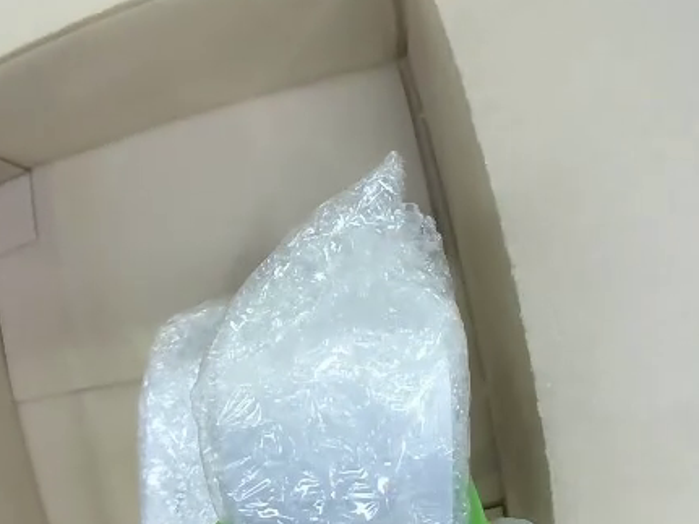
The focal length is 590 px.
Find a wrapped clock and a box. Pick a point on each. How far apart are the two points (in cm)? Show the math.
Wrapped clock: pixel (336, 401), depth ≈ 11.3 cm
Box: pixel (192, 174), depth ≈ 27.6 cm
Gap in the image plane ≈ 10.8 cm
Depth gap = 27.6 - 11.3 = 16.3 cm
Distance = √(gap in the image plane² + depth gap²) = √(10.8² + 16.3²) = 19.6 cm
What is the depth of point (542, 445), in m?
0.159
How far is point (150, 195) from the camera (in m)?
0.281
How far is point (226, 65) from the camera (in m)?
0.230
